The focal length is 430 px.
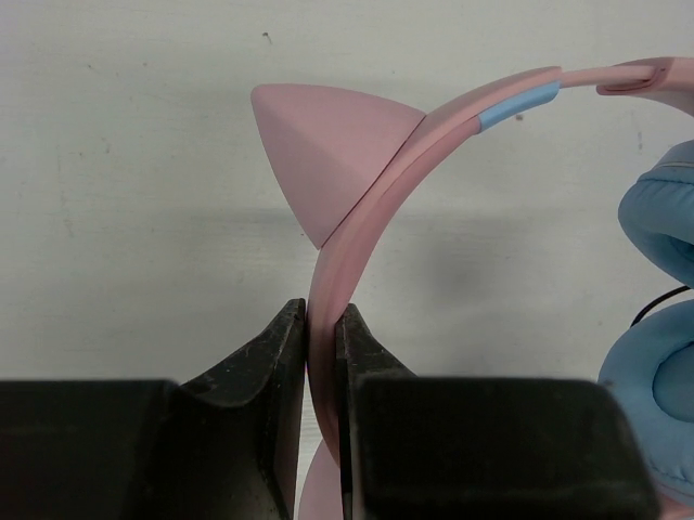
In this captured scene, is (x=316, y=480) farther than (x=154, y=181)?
No

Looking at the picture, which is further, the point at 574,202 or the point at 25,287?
the point at 574,202

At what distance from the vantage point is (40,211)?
0.936 ft

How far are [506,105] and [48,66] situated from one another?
0.32 m

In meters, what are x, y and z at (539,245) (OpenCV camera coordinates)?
(0.161, -0.015, 0.339)

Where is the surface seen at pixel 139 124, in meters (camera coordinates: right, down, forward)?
(-0.140, -0.099, 0.297)

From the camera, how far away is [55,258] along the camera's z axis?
0.937 ft

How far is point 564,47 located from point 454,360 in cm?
27.3

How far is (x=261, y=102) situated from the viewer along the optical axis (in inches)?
4.96

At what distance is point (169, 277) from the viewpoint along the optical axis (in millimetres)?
296

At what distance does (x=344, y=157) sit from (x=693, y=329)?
153 mm

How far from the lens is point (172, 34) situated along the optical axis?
11.90 inches

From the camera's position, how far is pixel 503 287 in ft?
1.09

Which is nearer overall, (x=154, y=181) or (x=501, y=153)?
(x=154, y=181)

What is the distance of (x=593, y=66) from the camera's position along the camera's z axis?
1.158ft

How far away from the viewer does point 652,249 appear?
0.503 ft

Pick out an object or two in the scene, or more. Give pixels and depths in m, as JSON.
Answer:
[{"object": "pink headband", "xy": [369, 206], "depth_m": 0.116}, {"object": "cat-ear point", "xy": [320, 146], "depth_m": 0.119}]

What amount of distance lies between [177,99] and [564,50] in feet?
1.02
